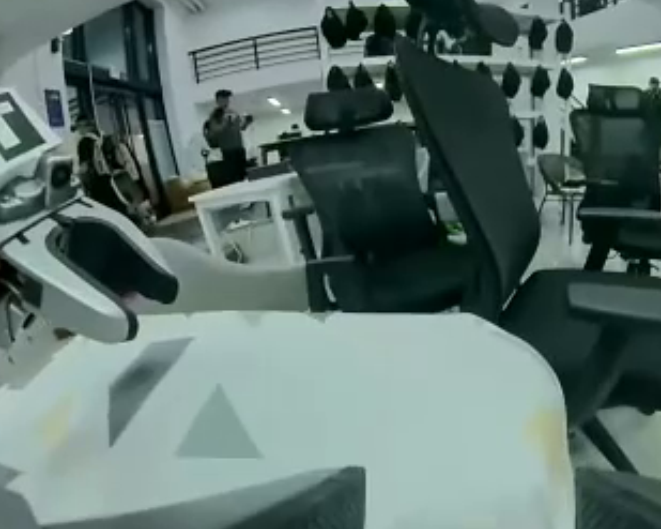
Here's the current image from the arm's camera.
### Can you tell me whether the spot at pixel column 452, row 101 or the spot at pixel column 272, row 58 is closer to the camera?
the spot at pixel column 452, row 101

### Estimate the camera's range to the spot at pixel column 518, row 114. Measure in m.
roughly 2.2 m

### the camera and the spot at pixel column 210, row 101 more than 6 m apart?
yes

### What distance is the spot at pixel column 655, row 452 from the camera at in m?
roughly 0.5 m

### Could you estimate how far the spot at pixel column 439, row 264 is from the camera in m?
roughly 1.0 m

### Distance, the spot at pixel column 439, row 264 to the spot at pixel column 360, row 97 in m?
roughly 0.8 m

### What's the distance to the spot at pixel column 360, row 97 from the camera position in m?
roughly 1.3 m

### Give me the direct distance from the spot at pixel column 452, row 101 to the spot at pixel column 518, row 114. Measure in m.
roughly 2.3 m

